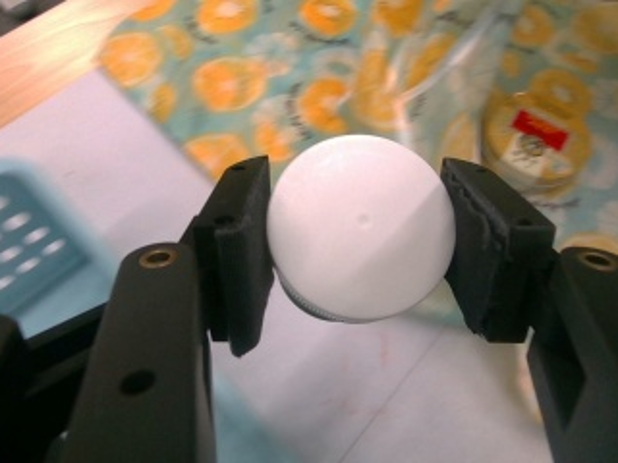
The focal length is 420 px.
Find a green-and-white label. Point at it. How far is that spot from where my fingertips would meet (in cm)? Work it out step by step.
Where the fingertips would meet: pixel (344, 213), depth ≈ 10.8 cm
Green-and-white label: pixel (528, 155), depth ≈ 26.8 cm
Ahead = object depth - fingertip depth = 26.8 - 10.8 = 16.0 cm
Right of the fingertips ≈ 12.5 cm
Down from the fingertips ≈ -4.4 cm
Total distance = sqrt(ahead^2 + right^2 + down^2) = sqrt(16.0^2 + 12.5^2 + (-4.4)^2) = 20.8 cm
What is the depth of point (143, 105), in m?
0.285
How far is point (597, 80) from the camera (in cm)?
32.7
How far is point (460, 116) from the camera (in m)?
0.221
